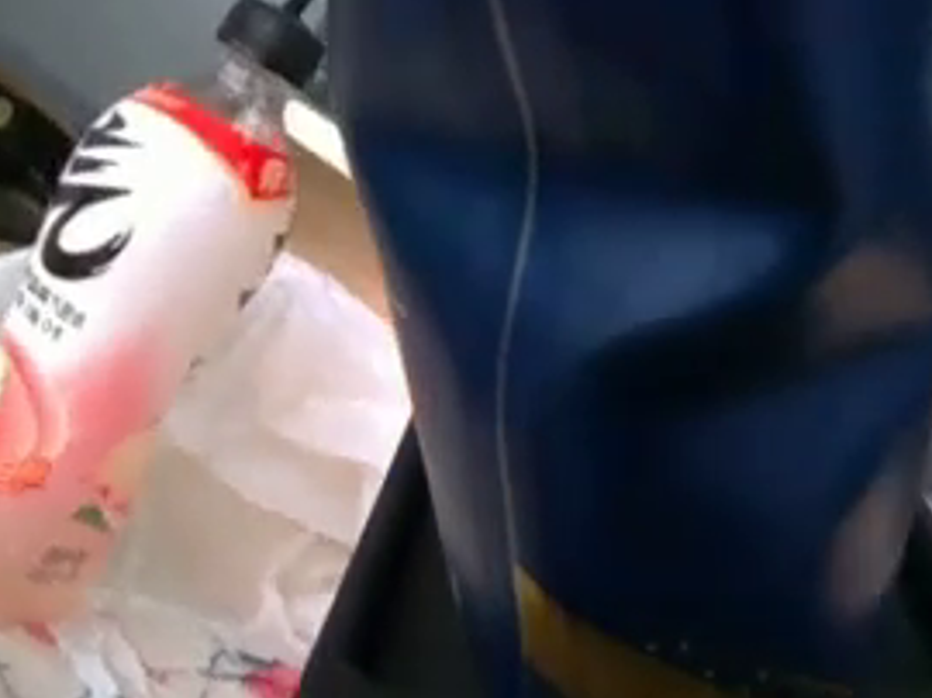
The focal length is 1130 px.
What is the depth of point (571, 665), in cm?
6.3
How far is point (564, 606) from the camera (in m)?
0.061
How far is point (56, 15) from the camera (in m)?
0.662
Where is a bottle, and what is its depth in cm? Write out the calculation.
Position in the image: (177, 191)
Edge pixels: (25, 280), (190, 367)
Apparent span = sqrt((190 - 25)^2 + (367 - 280)^2) = 187 px
Actual span: about 5.5 cm
Depth = focal length * actual span / apparent span = 1130 * 5.5 / 187 = 33.2 cm
